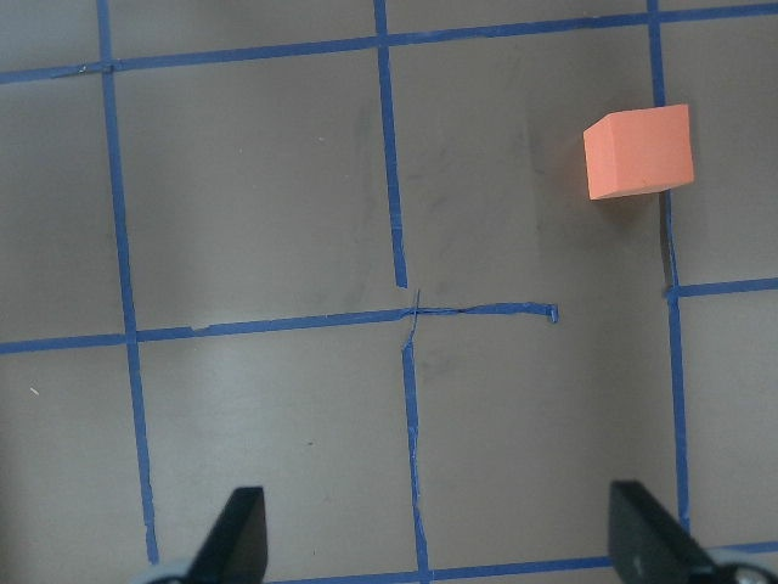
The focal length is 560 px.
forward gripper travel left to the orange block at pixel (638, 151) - 0.29 m.
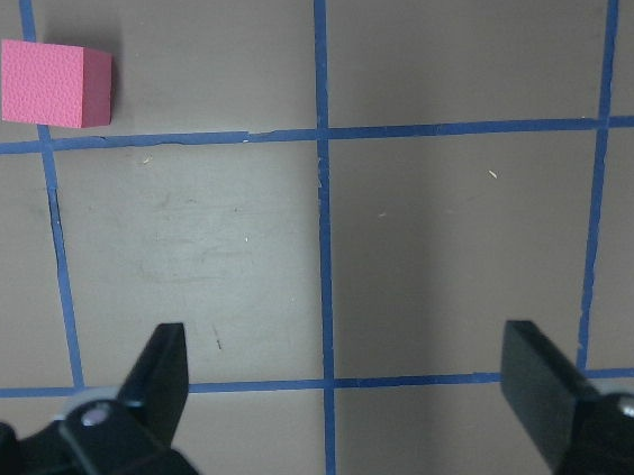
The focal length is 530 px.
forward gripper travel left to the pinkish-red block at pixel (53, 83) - 0.24 m.
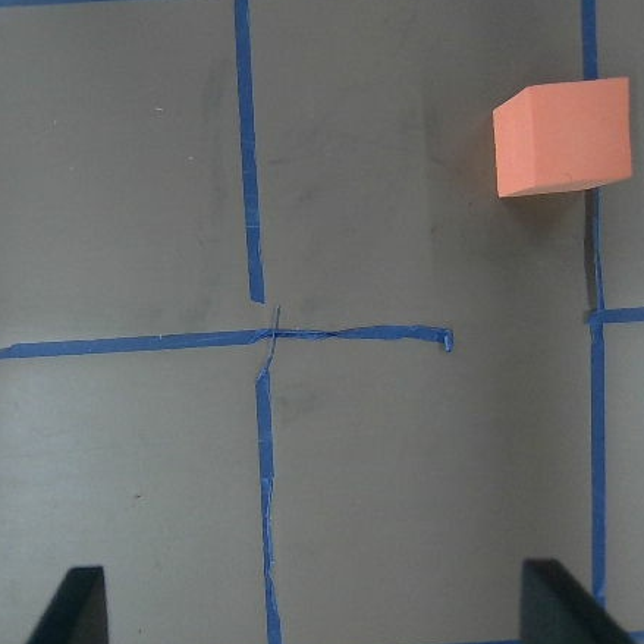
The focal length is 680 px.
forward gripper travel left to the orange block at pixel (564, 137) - 0.27 m.
